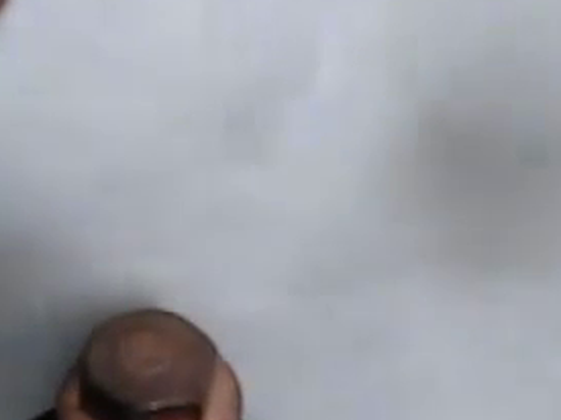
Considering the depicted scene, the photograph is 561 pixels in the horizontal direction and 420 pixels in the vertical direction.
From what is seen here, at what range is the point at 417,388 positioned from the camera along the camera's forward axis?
0.411 ft

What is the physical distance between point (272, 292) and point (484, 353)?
3.0 cm

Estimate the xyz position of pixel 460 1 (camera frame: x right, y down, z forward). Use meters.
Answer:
(0.018, -0.021, 0.097)

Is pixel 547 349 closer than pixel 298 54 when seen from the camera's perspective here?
No

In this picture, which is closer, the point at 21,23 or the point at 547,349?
the point at 21,23

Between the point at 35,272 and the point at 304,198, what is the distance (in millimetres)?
34

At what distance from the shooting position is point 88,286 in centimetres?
11.2

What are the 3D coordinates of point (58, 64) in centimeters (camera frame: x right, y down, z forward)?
(-2.3, -1.5, 9.6)

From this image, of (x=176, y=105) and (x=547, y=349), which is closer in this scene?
(x=176, y=105)

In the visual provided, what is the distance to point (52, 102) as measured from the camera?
0.324ft

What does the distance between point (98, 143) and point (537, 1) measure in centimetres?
4.8

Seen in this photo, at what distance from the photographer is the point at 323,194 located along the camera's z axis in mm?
108

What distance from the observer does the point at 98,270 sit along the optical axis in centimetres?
11.1

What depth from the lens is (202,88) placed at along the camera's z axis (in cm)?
9.9

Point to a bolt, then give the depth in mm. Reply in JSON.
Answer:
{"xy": [145, 394], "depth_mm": 107}

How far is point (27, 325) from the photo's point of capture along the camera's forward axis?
11.5cm

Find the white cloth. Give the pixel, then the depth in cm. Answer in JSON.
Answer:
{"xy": [517, 74], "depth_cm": 10.2}

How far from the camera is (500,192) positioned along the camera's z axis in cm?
11.0

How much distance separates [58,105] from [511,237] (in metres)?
0.055
